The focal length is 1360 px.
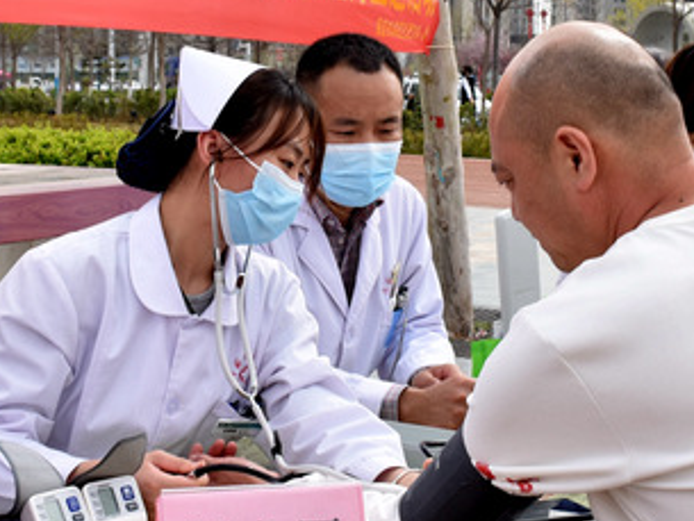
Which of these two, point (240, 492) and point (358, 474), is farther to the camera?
point (358, 474)

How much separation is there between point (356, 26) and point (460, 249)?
1.32 m

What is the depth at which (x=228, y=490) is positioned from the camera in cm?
186

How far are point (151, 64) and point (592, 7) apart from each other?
839 inches

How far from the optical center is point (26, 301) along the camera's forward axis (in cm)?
237

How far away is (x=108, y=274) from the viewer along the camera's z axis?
2.43 m

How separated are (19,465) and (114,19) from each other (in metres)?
3.57

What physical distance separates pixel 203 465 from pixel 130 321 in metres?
0.38

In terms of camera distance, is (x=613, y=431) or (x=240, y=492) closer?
(x=613, y=431)

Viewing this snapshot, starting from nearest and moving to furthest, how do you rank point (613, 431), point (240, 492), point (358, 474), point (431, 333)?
point (613, 431), point (240, 492), point (358, 474), point (431, 333)

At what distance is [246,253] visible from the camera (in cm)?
259

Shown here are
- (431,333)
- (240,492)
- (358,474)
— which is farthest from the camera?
(431,333)

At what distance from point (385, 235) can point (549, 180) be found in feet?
6.74

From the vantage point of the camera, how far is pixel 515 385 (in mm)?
1494

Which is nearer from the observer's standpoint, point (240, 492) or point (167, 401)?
point (240, 492)

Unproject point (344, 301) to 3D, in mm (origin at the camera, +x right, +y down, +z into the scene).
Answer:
(-7, 107, 3642)

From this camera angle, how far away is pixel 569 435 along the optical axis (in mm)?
1491

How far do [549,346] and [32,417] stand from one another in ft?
3.81

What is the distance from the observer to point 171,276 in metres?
2.45

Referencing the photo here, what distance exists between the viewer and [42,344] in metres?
2.37

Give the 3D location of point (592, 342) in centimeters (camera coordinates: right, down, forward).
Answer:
(25, 8, 142)

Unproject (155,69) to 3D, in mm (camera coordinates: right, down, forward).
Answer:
(-3982, -3978, 28052)

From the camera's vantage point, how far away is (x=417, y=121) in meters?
23.9
